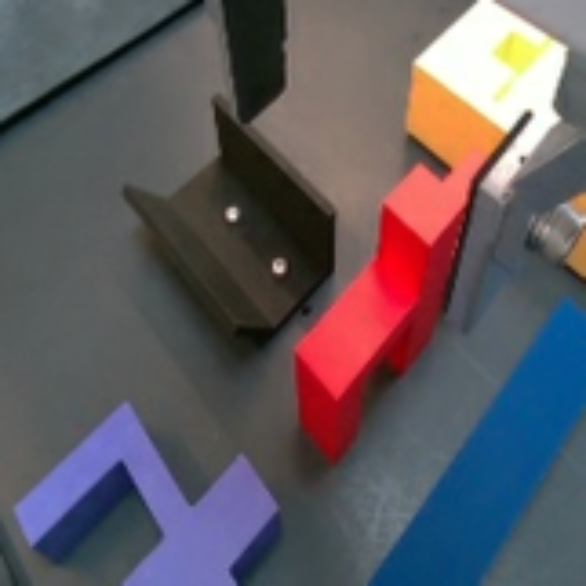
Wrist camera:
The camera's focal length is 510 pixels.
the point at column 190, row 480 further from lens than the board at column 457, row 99 no
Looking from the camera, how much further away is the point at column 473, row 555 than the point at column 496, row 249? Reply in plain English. by 4.5 in
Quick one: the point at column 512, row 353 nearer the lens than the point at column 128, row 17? yes
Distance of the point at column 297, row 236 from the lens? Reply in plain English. Close to 14.1 in.
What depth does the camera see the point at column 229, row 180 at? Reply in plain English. Maybe 15.4 in.
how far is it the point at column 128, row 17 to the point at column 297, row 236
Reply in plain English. About 9.7 in apart.
